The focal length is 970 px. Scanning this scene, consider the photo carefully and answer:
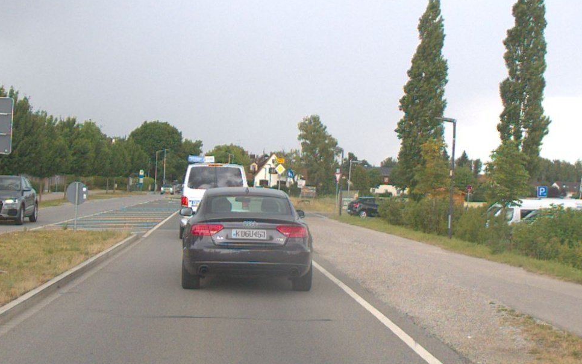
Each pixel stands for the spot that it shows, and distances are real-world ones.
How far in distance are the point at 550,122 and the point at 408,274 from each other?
183 feet

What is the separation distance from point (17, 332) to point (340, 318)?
12.0 ft

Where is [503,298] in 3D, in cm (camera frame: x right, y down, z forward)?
(322, 168, 1514)

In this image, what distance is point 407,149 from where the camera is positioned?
71.0 m

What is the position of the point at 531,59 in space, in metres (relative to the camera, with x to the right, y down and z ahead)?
(17.12, -8.37, 71.32)

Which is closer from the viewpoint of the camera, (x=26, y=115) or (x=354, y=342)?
(x=354, y=342)

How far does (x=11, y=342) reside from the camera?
343 inches

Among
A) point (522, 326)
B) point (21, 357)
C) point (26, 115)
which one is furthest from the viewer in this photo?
point (26, 115)

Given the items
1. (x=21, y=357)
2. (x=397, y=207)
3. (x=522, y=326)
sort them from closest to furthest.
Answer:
(x=21, y=357)
(x=522, y=326)
(x=397, y=207)

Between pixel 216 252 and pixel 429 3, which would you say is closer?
pixel 216 252

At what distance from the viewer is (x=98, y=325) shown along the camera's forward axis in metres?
9.96

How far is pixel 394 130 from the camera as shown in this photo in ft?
238

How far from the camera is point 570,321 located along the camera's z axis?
41.0ft

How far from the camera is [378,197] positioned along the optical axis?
186ft

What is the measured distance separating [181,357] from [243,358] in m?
0.55

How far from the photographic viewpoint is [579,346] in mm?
10383

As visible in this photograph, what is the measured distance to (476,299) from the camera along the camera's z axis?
48.0 ft

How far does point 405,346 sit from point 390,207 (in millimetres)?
46619

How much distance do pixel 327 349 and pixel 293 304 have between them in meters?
3.15

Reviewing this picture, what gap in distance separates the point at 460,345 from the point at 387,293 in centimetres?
451

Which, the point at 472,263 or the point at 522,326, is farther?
the point at 472,263

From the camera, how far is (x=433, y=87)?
70.1m

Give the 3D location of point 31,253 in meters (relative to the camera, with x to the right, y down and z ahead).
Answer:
(-4.97, 1.30, 18.30)
